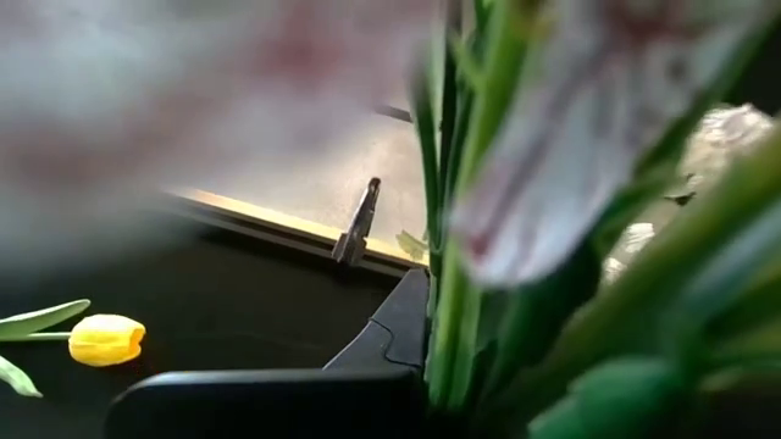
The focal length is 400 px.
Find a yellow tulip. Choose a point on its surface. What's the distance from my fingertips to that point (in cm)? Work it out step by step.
Where the fingertips would meet: at (437, 287), depth ≈ 10.9 cm
Yellow tulip: at (104, 342), depth ≈ 26.2 cm
Ahead = object depth − fingertip depth = 26.2 − 10.9 = 15.3 cm
Right of the fingertips ≈ -20.8 cm
Down from the fingertips ≈ 6.3 cm
Straight-line distance = √(ahead² + right² + down²) = √(15.3² + (-20.8)² + 6.3²) = 26.6 cm
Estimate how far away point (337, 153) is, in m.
0.443
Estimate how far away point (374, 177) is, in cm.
42.7
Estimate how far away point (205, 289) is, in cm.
32.5
